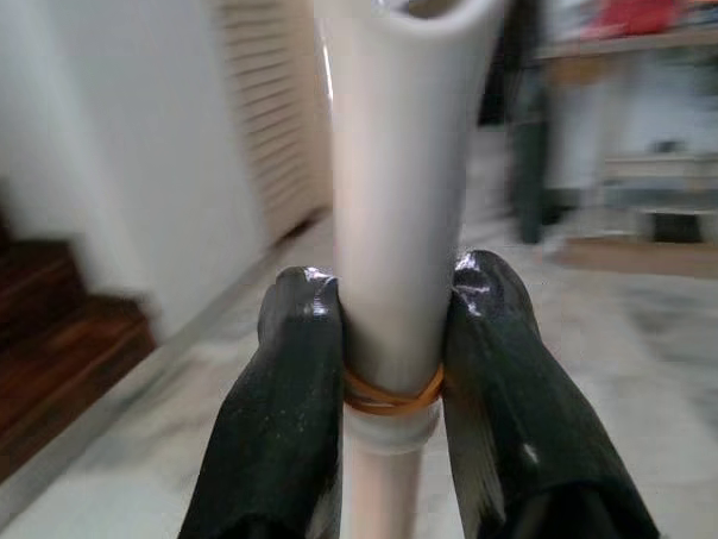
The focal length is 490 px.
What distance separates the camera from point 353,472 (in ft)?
0.354

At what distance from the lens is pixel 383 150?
0.066m

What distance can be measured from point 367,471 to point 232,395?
51 millimetres

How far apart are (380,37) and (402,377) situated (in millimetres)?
56

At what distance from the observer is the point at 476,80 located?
0.213ft

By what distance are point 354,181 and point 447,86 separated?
18 millimetres

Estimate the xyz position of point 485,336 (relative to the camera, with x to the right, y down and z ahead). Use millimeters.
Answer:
(18, 10, 70)

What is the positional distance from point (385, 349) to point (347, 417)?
0.060ft

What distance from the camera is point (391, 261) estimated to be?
7.5 cm

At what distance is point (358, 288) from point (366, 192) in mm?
17

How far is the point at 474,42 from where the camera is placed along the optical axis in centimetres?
6.1

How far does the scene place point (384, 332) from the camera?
8.2 cm

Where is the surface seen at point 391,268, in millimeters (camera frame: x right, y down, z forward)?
(5, 0, 75)

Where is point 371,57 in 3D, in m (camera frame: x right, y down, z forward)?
(0.002, -0.027, 0.060)

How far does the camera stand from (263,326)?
3.09 inches

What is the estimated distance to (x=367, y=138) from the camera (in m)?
0.066

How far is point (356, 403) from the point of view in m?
0.090
